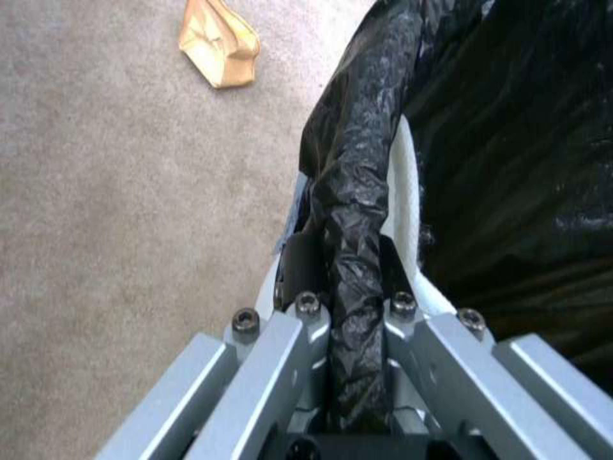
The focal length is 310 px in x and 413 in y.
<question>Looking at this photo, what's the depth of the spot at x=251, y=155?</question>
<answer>about 23.0 in</answer>
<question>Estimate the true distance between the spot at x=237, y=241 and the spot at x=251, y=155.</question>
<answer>about 5.6 in</answer>
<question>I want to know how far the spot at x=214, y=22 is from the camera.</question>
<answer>about 23.1 in</answer>
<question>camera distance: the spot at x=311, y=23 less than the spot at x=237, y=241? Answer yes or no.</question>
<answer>no</answer>
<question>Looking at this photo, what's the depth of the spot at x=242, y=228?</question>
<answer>about 20.5 in</answer>
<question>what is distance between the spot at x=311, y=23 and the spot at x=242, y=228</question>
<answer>about 21.0 in</answer>
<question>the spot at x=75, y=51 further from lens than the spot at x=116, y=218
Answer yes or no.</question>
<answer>yes</answer>
